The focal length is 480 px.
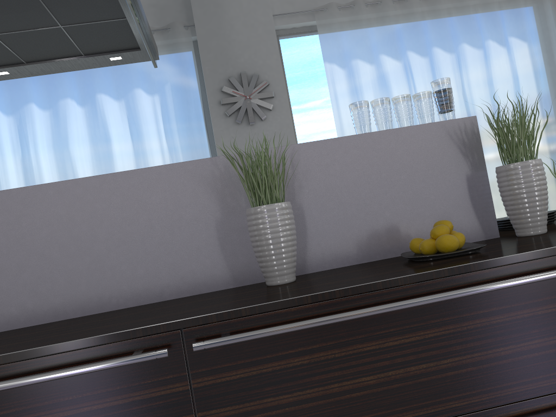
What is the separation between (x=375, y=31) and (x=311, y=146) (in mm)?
3656

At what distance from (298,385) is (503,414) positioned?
52cm

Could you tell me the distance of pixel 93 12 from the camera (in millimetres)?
2001

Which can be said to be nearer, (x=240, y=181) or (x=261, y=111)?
(x=240, y=181)

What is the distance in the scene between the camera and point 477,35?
4.90 meters

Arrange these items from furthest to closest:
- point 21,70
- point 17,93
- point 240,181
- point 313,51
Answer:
1. point 313,51
2. point 17,93
3. point 21,70
4. point 240,181

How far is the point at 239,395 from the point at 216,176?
0.75m

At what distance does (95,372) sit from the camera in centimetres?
110

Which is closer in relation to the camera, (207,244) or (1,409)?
(1,409)

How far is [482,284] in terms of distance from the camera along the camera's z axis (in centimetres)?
117

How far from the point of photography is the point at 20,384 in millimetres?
1039

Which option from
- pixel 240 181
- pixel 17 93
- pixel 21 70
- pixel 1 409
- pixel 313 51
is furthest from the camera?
pixel 313 51

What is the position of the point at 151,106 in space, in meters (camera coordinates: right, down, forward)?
(-1.18, -0.96, 4.52)

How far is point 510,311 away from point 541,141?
4380mm

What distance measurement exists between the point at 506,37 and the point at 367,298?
478cm

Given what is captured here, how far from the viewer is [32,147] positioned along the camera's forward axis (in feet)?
14.5

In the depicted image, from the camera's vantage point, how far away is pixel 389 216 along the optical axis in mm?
1686

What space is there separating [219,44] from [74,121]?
5.03 ft

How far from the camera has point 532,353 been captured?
1.22 m

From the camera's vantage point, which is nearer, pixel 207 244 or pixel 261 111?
pixel 207 244

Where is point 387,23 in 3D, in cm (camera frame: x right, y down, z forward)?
(110, -185, 481)

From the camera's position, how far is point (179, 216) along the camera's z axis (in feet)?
5.28

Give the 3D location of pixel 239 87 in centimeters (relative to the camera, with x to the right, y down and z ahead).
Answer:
(-36, -114, 451)
